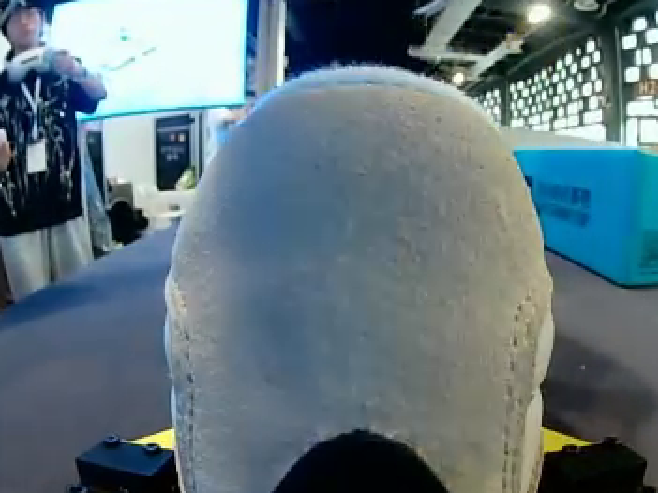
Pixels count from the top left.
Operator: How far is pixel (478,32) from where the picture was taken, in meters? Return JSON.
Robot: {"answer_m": 5.831}
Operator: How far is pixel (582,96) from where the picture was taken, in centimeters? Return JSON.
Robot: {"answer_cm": 516.2}
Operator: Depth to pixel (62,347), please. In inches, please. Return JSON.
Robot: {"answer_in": 9.2}
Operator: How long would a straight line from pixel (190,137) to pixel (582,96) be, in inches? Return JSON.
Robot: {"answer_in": 235.3}
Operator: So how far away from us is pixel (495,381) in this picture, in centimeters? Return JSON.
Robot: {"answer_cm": 5.1}
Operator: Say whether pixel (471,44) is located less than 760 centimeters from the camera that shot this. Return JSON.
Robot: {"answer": true}
